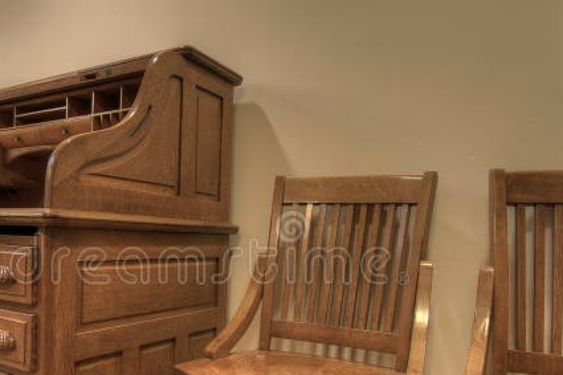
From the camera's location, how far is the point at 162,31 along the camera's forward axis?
208cm

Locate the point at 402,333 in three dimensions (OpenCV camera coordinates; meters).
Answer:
(0.32, 0.40, 1.37)

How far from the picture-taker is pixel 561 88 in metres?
1.48

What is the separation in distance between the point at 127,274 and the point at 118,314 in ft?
0.37

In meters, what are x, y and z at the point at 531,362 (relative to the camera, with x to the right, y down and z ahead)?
(0.61, 0.44, 1.28)

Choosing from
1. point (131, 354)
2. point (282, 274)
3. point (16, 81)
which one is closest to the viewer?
point (131, 354)

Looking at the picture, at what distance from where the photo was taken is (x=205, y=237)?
1.69 meters

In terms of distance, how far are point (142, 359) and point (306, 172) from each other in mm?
827

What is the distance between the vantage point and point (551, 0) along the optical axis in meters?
1.51

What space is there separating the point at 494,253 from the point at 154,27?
1.55m

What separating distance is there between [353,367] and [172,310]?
569mm

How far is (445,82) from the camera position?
63.1 inches

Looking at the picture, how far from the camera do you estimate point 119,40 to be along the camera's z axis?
2197 mm

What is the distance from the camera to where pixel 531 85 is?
4.95 ft

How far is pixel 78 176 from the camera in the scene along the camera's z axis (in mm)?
1224

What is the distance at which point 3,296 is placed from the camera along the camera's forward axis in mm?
1140

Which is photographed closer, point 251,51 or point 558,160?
point 558,160

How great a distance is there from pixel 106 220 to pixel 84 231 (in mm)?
62

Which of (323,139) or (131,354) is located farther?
(323,139)

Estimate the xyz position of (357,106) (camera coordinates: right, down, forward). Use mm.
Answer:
(230, -252, 1704)

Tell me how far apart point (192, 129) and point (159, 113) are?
167 millimetres

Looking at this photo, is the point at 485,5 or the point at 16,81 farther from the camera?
the point at 16,81

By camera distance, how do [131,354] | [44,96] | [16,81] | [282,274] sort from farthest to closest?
[16,81] → [44,96] → [282,274] → [131,354]
